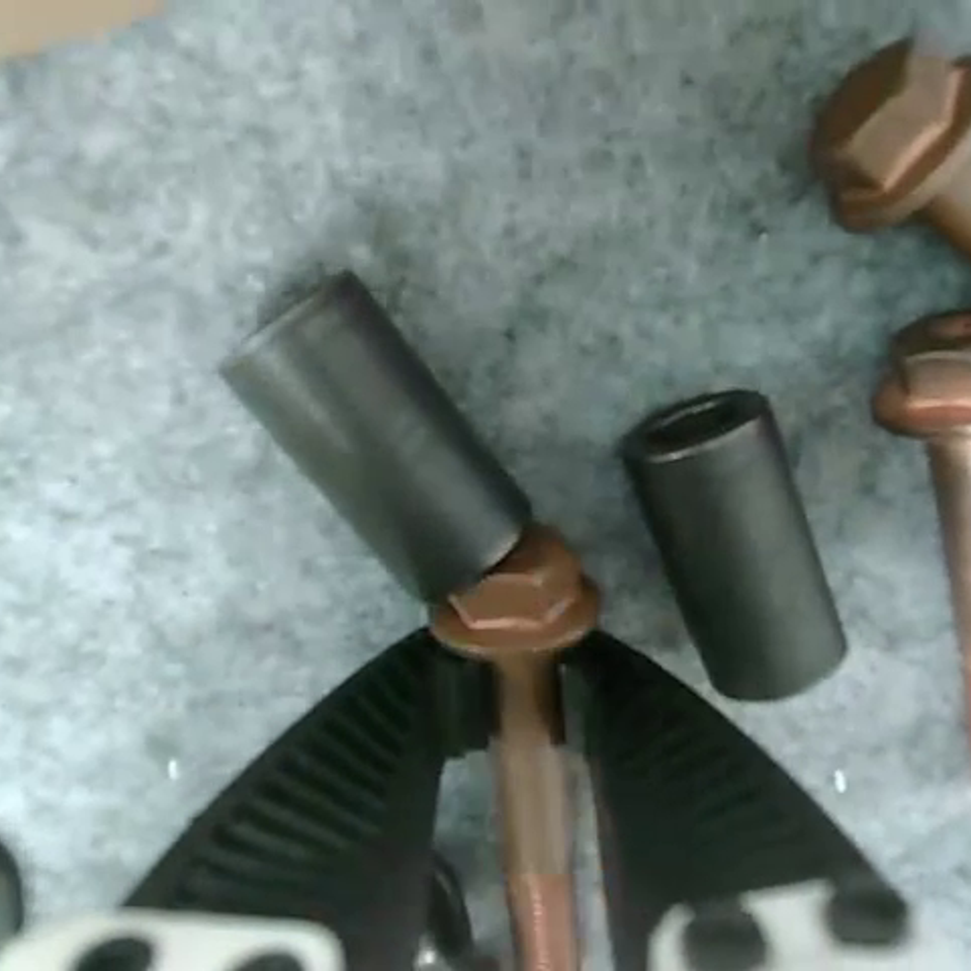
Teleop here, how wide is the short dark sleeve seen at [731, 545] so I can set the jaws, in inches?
0.7 inches
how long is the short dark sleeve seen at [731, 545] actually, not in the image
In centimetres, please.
3.7 centimetres
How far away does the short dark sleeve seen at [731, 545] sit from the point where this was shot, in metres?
0.103 metres
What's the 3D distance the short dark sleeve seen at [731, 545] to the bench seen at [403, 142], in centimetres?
5.8 centimetres
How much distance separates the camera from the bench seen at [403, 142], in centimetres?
10.2 centimetres
